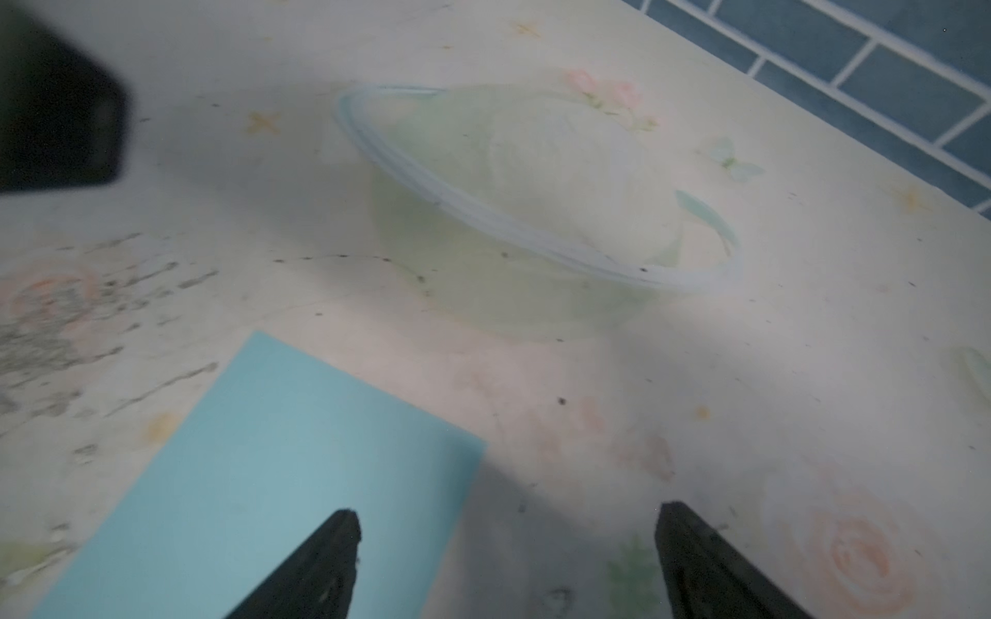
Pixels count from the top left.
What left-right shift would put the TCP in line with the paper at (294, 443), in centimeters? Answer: Roughly 8.8 cm to the left for the paper at (294, 443).
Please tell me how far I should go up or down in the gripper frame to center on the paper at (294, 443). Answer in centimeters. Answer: The TCP, moving up or down in gripper coordinates to center on the paper at (294, 443), needs to go 2.2 cm down.
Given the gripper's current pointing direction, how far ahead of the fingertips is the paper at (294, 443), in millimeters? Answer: Estimated 47 mm.
